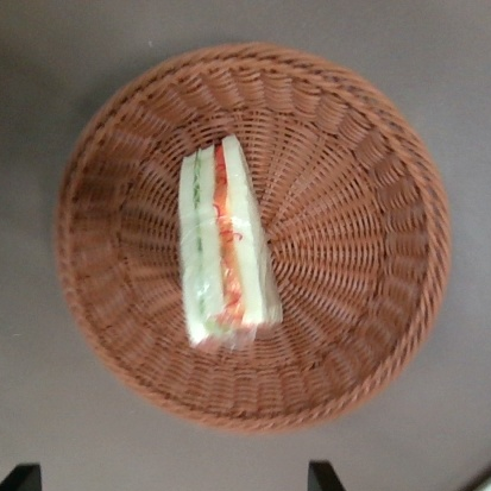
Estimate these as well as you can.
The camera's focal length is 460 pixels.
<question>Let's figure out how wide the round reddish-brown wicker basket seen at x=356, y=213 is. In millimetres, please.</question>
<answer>290 mm</answer>
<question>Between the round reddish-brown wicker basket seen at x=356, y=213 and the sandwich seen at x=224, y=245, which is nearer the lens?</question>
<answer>the sandwich</answer>
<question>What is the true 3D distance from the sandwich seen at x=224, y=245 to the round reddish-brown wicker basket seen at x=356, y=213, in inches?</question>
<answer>4.9 in</answer>
